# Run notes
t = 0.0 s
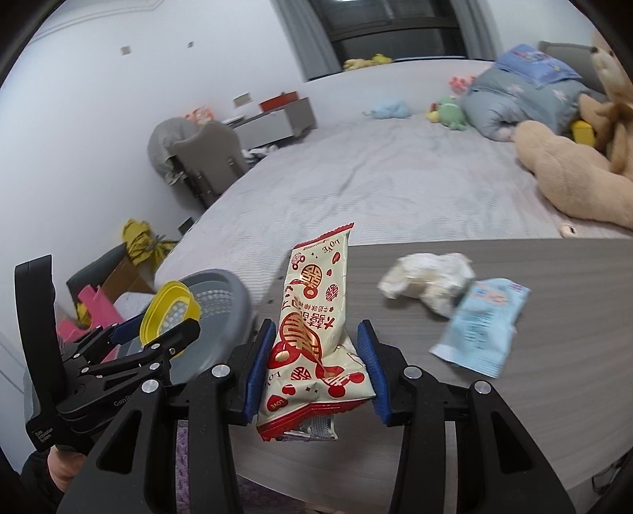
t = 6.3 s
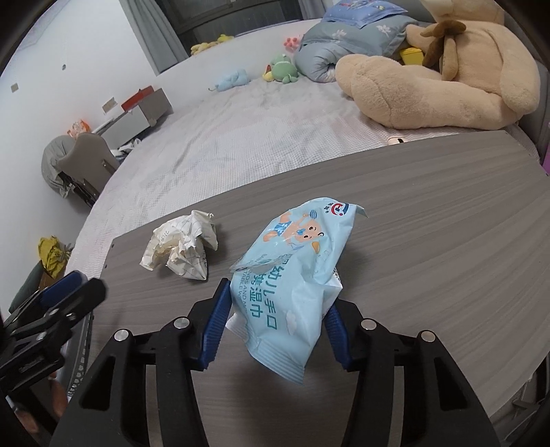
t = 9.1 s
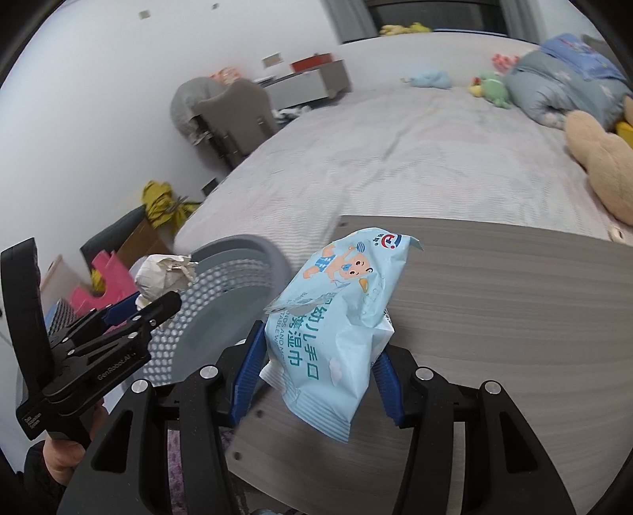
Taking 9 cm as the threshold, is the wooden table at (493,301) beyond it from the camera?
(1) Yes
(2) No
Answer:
1
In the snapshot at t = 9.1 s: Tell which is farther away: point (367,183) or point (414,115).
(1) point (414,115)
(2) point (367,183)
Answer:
1
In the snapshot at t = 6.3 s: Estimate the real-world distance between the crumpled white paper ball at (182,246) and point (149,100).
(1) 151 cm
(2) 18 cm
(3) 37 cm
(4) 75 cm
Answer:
1
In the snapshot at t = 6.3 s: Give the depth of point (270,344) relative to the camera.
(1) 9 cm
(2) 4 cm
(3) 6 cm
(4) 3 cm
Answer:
1
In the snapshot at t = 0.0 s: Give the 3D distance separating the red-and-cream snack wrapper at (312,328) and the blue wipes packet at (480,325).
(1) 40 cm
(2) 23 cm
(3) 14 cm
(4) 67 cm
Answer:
3
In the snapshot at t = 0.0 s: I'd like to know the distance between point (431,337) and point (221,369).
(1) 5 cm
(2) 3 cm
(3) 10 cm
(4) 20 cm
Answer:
4
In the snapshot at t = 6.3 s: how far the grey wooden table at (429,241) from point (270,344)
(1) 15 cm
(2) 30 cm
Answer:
1
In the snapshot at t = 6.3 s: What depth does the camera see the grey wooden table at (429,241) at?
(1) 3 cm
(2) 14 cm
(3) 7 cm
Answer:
2
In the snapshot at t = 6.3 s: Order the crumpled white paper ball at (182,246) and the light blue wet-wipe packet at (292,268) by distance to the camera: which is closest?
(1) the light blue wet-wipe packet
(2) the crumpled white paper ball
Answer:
1
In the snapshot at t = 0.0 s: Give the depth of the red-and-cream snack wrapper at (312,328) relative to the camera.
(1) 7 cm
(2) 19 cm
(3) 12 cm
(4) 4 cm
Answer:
3
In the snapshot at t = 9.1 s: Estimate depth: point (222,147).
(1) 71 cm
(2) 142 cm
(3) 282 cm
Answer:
2
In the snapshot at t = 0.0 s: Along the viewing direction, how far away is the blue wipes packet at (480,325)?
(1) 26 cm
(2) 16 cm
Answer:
2
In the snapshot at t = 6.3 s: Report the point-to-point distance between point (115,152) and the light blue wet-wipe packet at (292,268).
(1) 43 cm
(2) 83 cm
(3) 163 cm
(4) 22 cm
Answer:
3
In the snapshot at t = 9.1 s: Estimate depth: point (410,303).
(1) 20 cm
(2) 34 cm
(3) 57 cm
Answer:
1
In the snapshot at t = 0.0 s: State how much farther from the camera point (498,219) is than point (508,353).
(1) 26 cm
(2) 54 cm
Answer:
1
